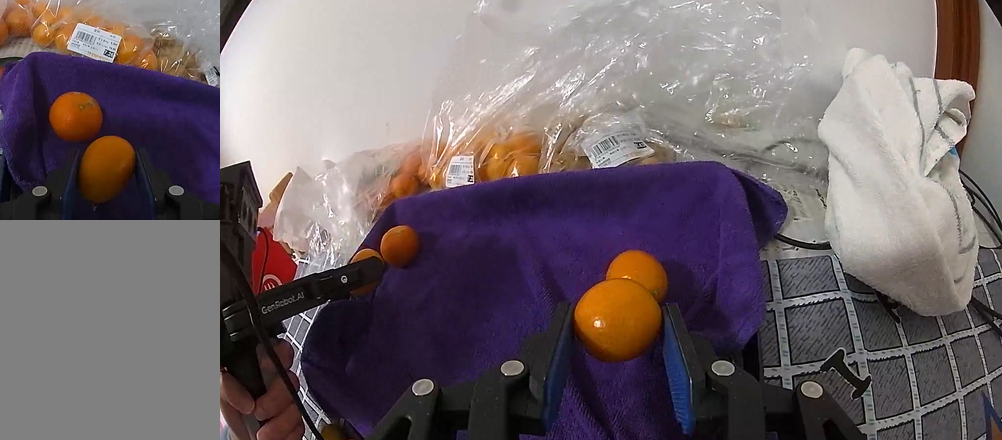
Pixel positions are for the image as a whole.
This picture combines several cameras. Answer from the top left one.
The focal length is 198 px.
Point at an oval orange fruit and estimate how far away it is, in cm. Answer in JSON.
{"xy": [106, 169], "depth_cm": 10.1}
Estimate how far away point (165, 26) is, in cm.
27.0
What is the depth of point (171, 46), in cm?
26.5
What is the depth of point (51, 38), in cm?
22.1
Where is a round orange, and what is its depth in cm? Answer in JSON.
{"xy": [75, 116], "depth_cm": 13.9}
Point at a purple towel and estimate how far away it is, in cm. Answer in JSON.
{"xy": [174, 112], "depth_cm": 21.5}
